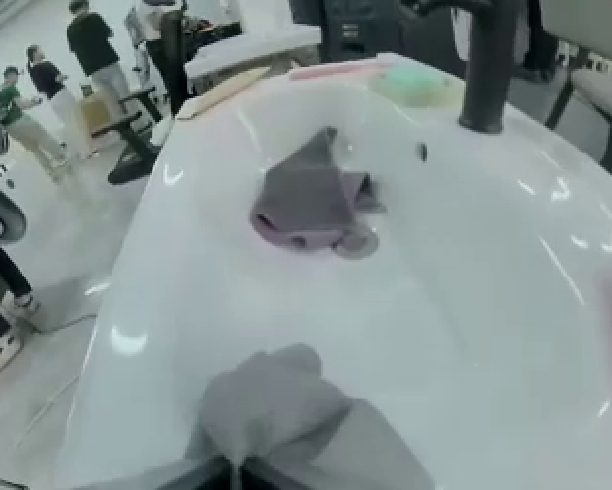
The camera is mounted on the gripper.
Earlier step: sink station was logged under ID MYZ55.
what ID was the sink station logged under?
It was logged under MYZ55.
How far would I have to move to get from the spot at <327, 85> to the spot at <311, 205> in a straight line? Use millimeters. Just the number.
224
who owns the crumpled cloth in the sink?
can't tell from the photo
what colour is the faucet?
black
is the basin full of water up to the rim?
No, it isn't full of water.
